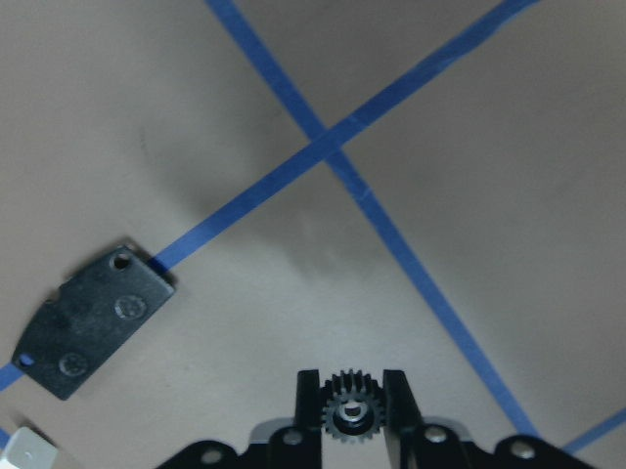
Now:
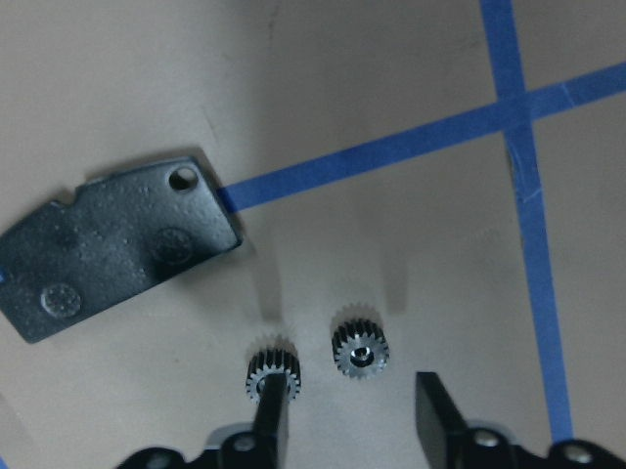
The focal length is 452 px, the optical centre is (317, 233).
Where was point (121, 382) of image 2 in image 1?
[136, 412]
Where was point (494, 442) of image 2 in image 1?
on the gripper
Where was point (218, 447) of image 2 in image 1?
on the gripper
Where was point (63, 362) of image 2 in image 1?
[92, 408]
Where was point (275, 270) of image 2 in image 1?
[209, 301]
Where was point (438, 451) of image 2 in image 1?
on the gripper
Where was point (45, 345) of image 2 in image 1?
[75, 399]
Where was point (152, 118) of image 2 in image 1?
[93, 229]
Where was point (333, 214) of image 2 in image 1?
[233, 251]
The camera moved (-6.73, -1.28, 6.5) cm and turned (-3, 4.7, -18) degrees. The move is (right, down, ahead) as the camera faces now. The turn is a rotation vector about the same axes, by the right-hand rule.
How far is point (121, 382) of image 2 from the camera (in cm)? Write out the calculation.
Same point in image 1: (136, 412)
Lens distortion: small
With the camera's turn undone = (136, 412) rotated by (3, -4.7, 18) degrees = (50, 321)
Shift in x = 50 - 121 = -71 px
Pixels from centre = 50 - 317 = -267 px
Depth = (focal length · move right - pixels from centre · move ahead) / shift = (452 · (-6.73) - (-267) · 6.5) / (-71) = (-3041.96 - (-1735.5)) / (-71) = -1306.46 / (-71) = 18.4 cm
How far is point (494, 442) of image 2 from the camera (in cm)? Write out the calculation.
Same point in image 1: it moves with the camera, so can't triangulate
Depth ≈ 10.9 cm
